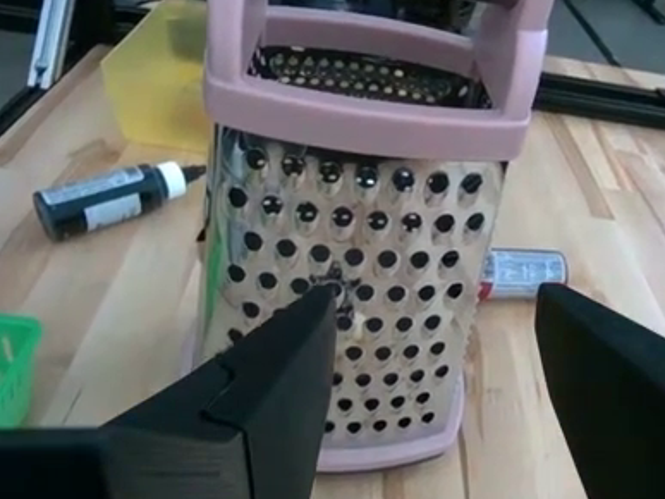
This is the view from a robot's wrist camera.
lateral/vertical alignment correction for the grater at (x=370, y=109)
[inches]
0.7 inches to the left and 1.0 inches up
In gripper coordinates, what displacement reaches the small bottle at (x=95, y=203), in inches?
8.4 inches to the left, 2.6 inches down and 10.2 inches forward
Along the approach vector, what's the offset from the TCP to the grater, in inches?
about 3.2 inches
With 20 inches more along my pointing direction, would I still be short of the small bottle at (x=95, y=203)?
no
